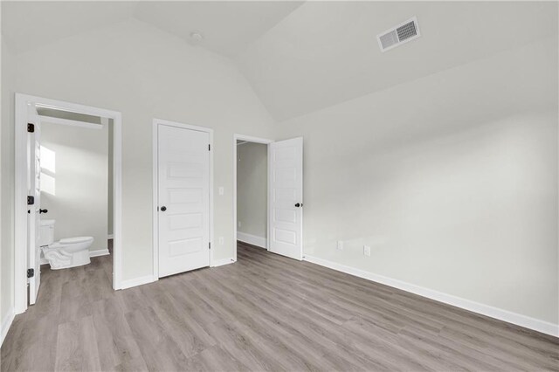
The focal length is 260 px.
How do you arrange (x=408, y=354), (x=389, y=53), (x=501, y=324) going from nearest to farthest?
(x=408, y=354)
(x=501, y=324)
(x=389, y=53)

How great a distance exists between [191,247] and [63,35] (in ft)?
9.44

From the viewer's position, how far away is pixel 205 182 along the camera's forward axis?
389 cm

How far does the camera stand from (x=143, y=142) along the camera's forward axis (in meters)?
3.30

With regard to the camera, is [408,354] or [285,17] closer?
[408,354]

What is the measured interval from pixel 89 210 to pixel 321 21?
16.2 feet

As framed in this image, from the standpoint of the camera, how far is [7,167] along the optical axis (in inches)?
88.6

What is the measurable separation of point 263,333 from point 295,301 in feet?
2.25

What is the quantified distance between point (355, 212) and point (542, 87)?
7.34ft

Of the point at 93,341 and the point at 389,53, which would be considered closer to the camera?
the point at 93,341

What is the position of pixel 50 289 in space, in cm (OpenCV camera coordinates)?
(-281, 127, 313)

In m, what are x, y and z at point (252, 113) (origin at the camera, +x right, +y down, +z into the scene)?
(-0.47, -1.27, 4.50)

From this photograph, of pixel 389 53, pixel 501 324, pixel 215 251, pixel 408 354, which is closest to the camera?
pixel 408 354

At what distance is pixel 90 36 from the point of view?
9.55 ft

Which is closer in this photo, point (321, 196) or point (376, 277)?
point (376, 277)

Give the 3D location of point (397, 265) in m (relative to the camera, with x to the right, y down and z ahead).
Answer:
(1.48, 1.00, 3.18)

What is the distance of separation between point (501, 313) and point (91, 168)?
6202mm

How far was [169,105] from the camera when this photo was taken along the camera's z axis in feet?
11.6

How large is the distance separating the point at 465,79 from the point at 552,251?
1782mm

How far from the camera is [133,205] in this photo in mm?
3213

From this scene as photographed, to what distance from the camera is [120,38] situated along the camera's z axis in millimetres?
3117

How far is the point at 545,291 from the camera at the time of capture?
7.32 feet

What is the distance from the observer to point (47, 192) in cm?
434
